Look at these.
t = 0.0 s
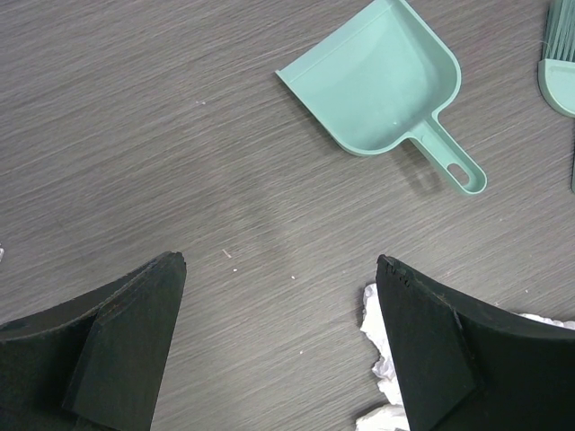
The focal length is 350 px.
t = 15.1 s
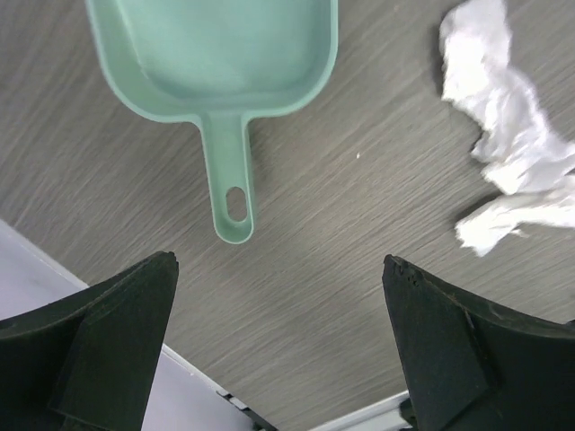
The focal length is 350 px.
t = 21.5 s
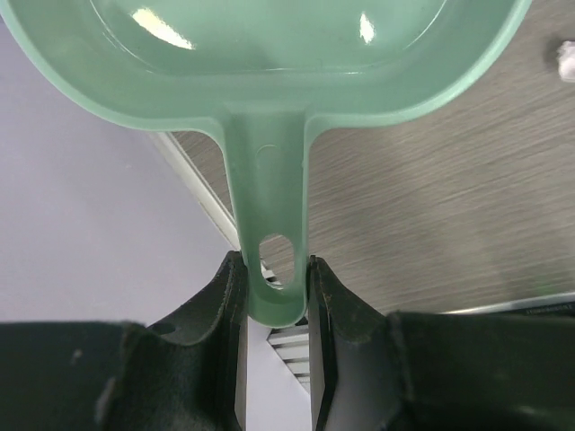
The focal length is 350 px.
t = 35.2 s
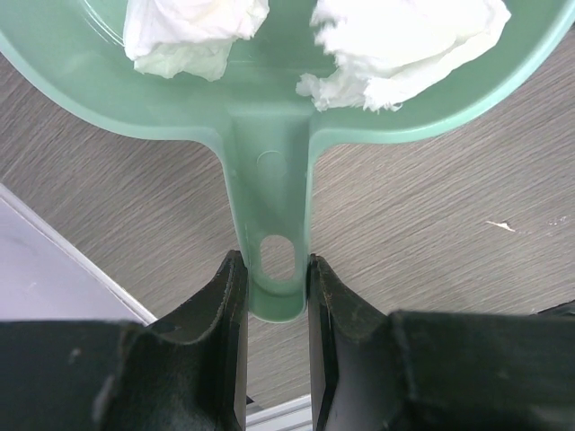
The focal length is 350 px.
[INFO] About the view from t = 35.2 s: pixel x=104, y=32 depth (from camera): 0.11 meters.
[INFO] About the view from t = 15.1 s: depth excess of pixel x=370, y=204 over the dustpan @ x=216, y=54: 0.03 meters.
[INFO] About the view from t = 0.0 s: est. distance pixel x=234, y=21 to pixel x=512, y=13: 0.28 meters.
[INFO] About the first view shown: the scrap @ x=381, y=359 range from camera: 0.34 meters.
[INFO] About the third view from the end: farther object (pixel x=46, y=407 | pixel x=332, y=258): Pixel x=332, y=258.
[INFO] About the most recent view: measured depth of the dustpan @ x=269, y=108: 0.10 meters.
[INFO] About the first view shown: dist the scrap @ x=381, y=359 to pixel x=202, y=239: 0.21 meters.
